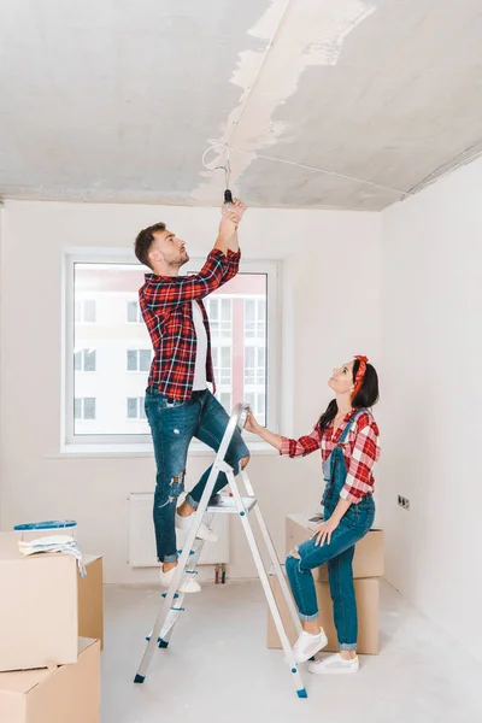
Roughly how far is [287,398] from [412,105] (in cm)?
225

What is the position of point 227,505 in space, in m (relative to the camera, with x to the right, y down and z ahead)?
(-0.06, 0.58, 3.05)

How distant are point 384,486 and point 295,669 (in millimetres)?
1672

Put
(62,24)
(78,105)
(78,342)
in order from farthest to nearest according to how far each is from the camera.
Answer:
(78,342) → (78,105) → (62,24)

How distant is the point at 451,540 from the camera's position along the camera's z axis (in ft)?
11.6

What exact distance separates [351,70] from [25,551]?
70.4 inches

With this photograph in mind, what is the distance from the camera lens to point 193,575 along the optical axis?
3092 mm

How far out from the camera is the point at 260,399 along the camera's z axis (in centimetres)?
477

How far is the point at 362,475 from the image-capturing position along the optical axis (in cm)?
307

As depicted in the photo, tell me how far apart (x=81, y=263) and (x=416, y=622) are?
275 cm

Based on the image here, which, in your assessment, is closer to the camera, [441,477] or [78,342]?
[441,477]

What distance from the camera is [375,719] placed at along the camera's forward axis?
2750 mm

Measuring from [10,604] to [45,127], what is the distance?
1787 mm

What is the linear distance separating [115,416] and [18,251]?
1129 mm

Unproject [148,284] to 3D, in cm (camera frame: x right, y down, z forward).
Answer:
(-37, -31, 309)

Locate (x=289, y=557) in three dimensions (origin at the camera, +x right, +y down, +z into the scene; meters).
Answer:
(0.21, 0.82, 3.21)

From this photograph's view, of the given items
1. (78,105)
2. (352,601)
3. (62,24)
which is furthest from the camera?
(352,601)

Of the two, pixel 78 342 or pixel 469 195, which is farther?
pixel 78 342

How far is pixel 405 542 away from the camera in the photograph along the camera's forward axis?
4094 mm

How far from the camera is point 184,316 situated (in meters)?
3.13

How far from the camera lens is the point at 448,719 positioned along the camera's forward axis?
2.73 metres

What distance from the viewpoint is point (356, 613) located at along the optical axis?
3.21m

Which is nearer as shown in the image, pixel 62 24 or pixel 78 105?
pixel 62 24
